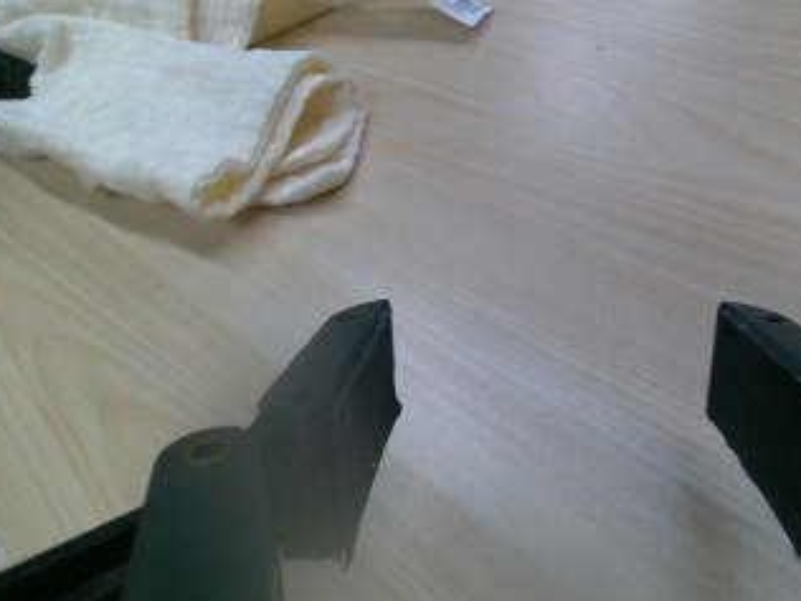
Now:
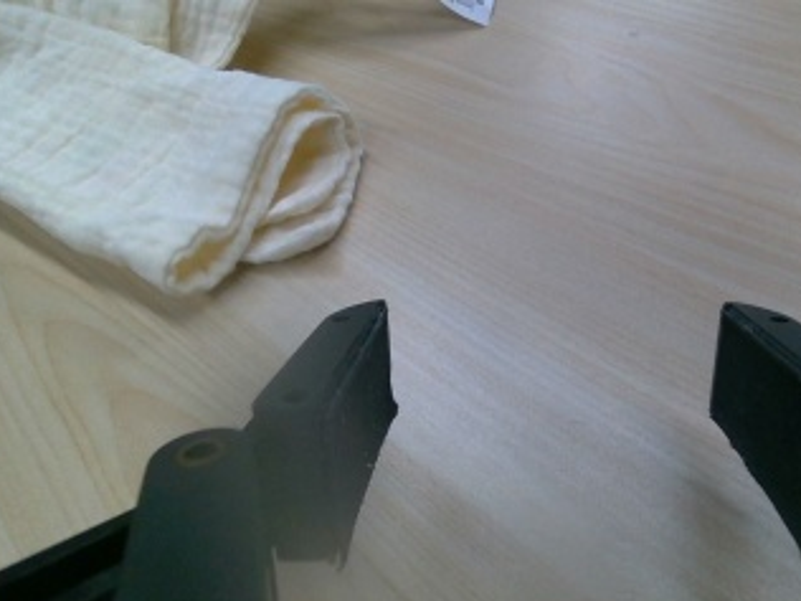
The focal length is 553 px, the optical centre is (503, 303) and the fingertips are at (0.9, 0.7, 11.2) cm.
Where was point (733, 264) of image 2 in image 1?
[693, 262]
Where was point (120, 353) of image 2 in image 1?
[108, 364]
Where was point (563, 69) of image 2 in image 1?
[532, 84]
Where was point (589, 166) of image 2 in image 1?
[556, 173]
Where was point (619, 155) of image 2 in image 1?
[585, 163]
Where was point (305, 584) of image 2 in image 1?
[300, 589]
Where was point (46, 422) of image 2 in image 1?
[37, 432]
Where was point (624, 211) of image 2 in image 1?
[589, 215]
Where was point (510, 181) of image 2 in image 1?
[482, 190]
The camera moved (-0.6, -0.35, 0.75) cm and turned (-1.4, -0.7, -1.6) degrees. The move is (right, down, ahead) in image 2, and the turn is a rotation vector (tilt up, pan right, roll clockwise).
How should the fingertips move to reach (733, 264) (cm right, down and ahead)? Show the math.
In image 1: (693, 262)
Lens distortion: small
Corrected for the turn = (693, 262) rotated by (1.4, 0.7, 1.6) degrees = (702, 254)
Disparity in x = 702 - 733 = -31 px
Pixels from centre = 702 - 503 = 199 px
Depth = (focal length * move right - pixels from centre * move ahead) / disparity = (553 * (-0.6) - 199 * 0.75) / (-31) = (-331.8 - 149.25) / (-31) = -481.05 / (-31) = 15.5 cm
Right of the camera = (x - centre x) * depth / focal length = (733 - 503) * 15.5 / 553 = 6.4 cm
Down from the camera = (y - centre y) * depth / focal length = (264 - 303) * 15.5 / 553 = -1.1 cm
Offset = (right, down, depth) - fingertips = (6.4, -1.1, 15.5) - (0.9, 0.7, 11.2) = (5.5, -1.8, 4.3) cm
Between the fingers? no
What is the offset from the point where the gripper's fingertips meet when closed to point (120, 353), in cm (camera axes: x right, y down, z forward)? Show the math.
In image 1: (108, 364)
Lens distortion: small
Corrected for the turn = (108, 364) rotated by (1.4, 0.7, 1.6) degrees = (118, 339)
Disparity in y = 339 - 353 = -14 px
Pixels from centre = 339 - 303 = 36 px
Depth = (focal length * move down - pixels from centre * move ahead) / disparity = (553 * (-0.35) - 36 * 0.75) / (-14) = (-193.55 - 27) / (-14) = -220.55 / (-14) = 15.8 cm
Right of the camera ≈ -11.1 cm
Down from the camera ≈ 1.4 cm
Offset = (right, down, depth) - fingertips = (-11.1, 1.4, 15.8) - (0.9, 0.7, 11.2) = (-12.0, 0.7, 4.6) cm
Between the fingers? no
